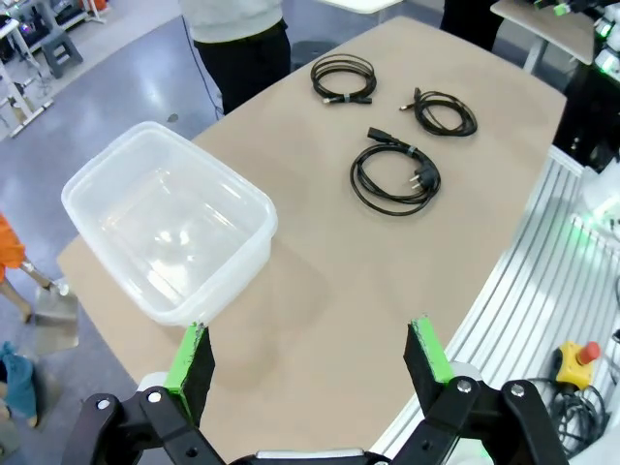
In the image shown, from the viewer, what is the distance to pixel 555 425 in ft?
1.532

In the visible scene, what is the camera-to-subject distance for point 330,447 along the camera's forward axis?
391mm

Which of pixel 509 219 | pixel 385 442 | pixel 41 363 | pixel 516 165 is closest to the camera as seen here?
pixel 385 442

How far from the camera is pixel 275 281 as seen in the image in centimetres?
51.1

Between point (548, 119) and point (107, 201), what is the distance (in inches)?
39.78

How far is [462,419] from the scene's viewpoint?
8.0 centimetres

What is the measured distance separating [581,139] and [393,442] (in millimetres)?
1893

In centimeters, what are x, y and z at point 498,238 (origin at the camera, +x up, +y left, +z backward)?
(0.0, -32.1, -54.0)

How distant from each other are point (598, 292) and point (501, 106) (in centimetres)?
51.1

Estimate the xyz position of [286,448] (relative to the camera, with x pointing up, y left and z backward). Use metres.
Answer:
(-0.265, 0.030, -0.390)

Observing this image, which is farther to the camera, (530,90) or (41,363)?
(41,363)

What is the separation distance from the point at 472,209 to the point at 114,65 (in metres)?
3.204

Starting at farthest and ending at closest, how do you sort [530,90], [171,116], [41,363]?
1. [171,116]
2. [41,363]
3. [530,90]

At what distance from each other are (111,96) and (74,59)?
123.4cm

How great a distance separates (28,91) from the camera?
2.560m

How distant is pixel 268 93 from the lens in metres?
0.740

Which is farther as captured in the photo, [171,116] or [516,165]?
[171,116]

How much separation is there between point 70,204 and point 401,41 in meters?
0.919

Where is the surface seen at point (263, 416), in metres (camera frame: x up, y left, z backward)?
(-0.229, 0.060, -0.412)

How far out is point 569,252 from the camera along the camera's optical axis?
0.684 meters

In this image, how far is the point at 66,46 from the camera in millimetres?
2523

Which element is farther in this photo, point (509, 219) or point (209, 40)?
point (209, 40)

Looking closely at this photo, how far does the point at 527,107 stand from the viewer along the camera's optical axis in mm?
732
